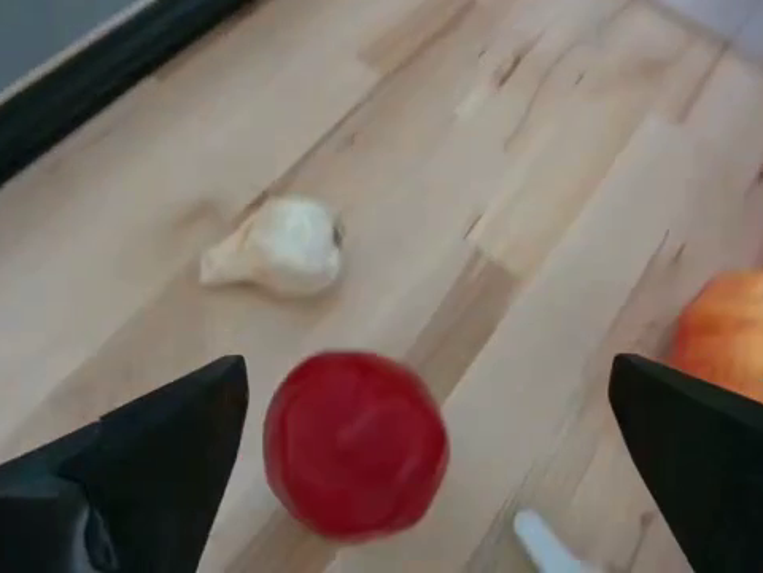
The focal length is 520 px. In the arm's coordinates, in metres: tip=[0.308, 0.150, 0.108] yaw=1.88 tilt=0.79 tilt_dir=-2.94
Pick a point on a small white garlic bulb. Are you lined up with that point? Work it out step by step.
Small white garlic bulb: at (278, 253)
Spot straight below the gripper: (390, 438)
Gap right in the image ≈ -0.044 m
Gap up in the image ≈ 0.076 m
Image right, in the arm's axes = (cos(yaw), sin(yaw)) = (cos(1.88), sin(1.88)) = (-0.304, 0.953)
Image up, in the arm's axes = (-sin(yaw), cos(yaw)) = (-0.953, -0.304)
Move = gap right × image right + gap up × image up = -0.044 × (-0.304, 0.953) + 0.076 × (-0.953, -0.304) = (-0.059, -0.065) m
Goal = tip + move = (0.308, 0.150) + (-0.059, -0.065) = (0.249, 0.085) m
Length of the move = √((-0.059)² + (-0.065)²) = 0.088 m
Lined up (within 0.02 m)? 0.088 ≥ 0.02, so no
